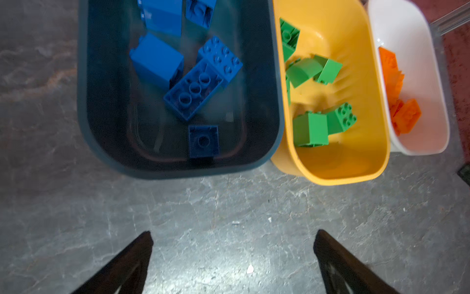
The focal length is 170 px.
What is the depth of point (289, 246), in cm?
22.3
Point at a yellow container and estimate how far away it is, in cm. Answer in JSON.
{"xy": [332, 22], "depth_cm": 26.3}
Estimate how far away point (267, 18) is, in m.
0.177
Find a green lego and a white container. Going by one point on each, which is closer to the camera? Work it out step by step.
Green lego: at (309, 124), depth ≈ 21.6 cm
White container: at (399, 23), depth ≈ 30.9 cm
Compare the depths: 21.6 < 30.9
Closer to the camera: green lego
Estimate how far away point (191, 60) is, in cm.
20.5
